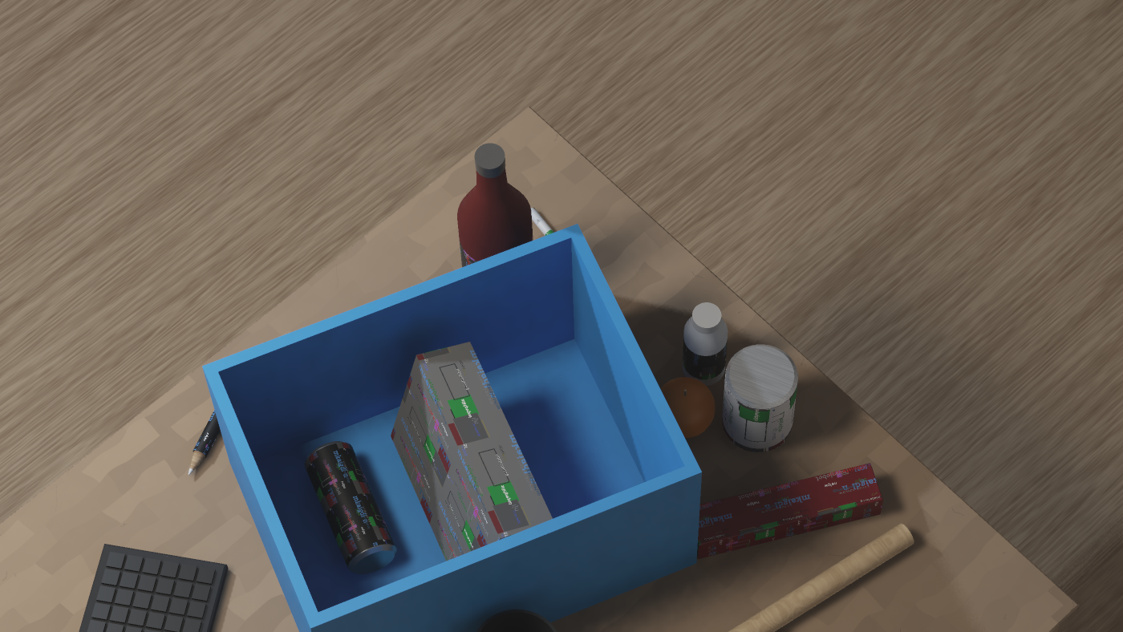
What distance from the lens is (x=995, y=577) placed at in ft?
9.38

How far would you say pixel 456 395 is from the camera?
9.132 feet

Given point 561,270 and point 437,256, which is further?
point 437,256

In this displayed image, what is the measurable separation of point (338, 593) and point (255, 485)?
227mm

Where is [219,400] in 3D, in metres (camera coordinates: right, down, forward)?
(-0.332, 0.082, 2.723)

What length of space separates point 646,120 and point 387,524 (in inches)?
57.36

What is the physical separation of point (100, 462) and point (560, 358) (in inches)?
19.51

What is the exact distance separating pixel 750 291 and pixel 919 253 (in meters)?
0.26

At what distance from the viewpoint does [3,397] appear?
402.2 cm

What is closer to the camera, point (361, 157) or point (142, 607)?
point (142, 607)

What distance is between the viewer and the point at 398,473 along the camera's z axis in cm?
292.2

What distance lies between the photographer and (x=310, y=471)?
2884 millimetres

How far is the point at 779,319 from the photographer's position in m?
4.06

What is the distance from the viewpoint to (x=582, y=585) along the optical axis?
9.171ft

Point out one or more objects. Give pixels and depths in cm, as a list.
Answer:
- can (350,508): 284.6 cm
- bottle (705,344): 289.1 cm

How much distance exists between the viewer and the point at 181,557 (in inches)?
112.96

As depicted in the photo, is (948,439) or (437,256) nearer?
(437,256)

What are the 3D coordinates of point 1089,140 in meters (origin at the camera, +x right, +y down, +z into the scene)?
(0.790, -0.262, 4.193)
